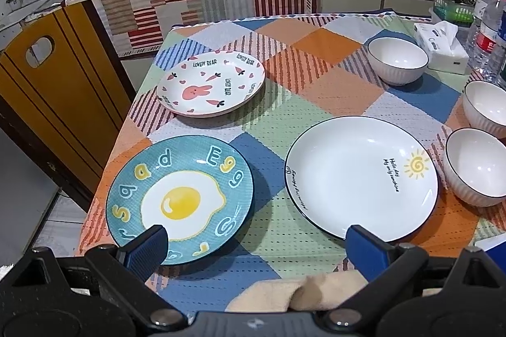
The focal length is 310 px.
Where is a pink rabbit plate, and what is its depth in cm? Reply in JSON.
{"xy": [211, 83], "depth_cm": 56.3}
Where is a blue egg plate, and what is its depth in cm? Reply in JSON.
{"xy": [179, 199], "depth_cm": 39.4}
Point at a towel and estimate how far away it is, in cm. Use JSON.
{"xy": [290, 293], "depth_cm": 24.4}
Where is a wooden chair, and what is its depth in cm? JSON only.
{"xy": [45, 89], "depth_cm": 54.2}
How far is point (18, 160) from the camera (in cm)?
114.4
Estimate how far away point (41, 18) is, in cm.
51.5
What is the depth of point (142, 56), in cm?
160.3
